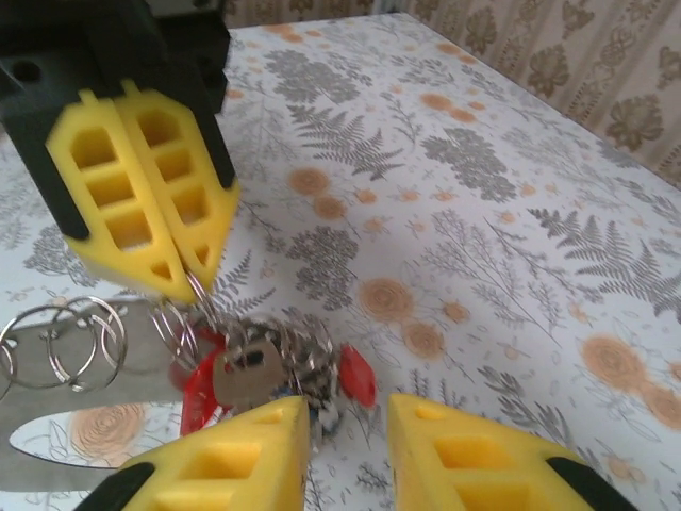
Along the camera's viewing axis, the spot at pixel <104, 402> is 0.24 meters out.
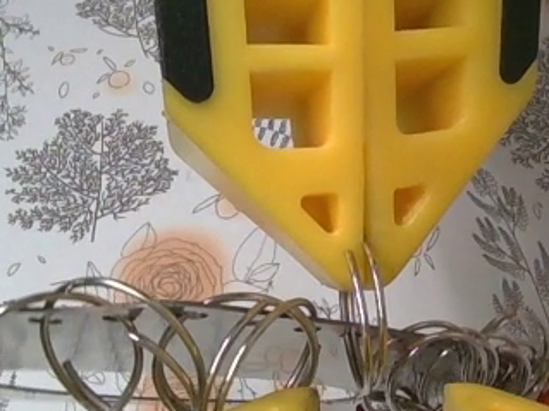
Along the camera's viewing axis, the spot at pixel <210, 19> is 0.08 meters out.
